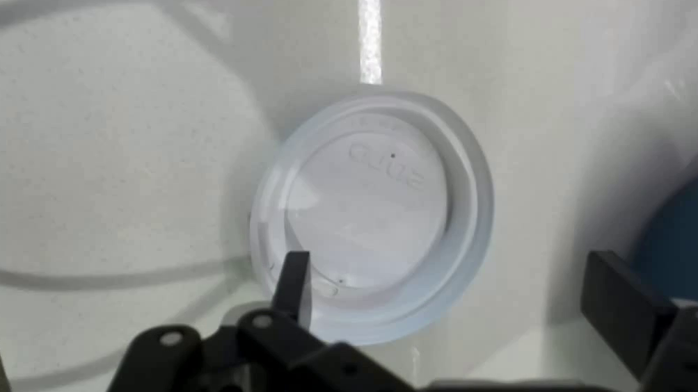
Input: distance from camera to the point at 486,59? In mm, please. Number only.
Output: 196
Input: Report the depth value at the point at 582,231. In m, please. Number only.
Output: 0.240
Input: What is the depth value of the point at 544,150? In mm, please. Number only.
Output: 219
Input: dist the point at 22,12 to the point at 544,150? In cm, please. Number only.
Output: 19.3
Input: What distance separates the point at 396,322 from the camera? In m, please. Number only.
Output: 0.214
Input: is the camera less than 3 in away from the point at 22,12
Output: no
